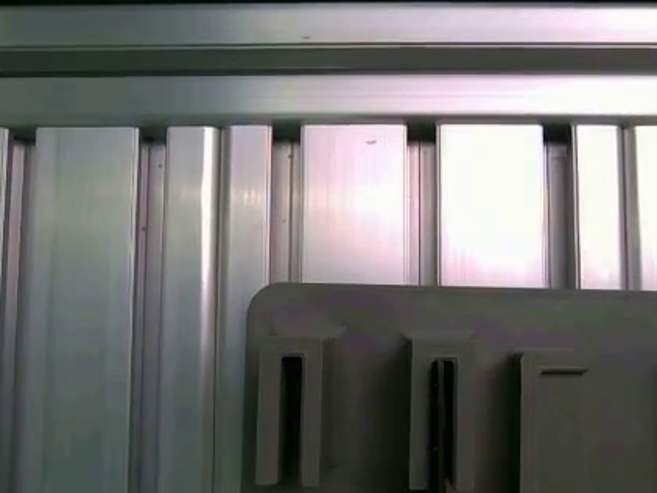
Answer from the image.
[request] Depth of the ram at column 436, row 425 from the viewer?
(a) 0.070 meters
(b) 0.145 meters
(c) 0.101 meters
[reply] b
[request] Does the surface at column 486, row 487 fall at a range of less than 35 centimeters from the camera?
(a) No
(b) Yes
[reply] b
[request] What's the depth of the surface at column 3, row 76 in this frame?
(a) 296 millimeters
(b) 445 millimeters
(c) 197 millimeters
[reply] c
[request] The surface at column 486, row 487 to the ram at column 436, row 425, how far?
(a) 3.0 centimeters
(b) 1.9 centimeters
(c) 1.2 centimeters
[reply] a
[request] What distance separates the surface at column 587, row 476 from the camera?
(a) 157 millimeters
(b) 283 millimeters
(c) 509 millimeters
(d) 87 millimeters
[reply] a
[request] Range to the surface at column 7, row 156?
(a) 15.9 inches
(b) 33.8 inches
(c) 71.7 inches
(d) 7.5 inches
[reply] d
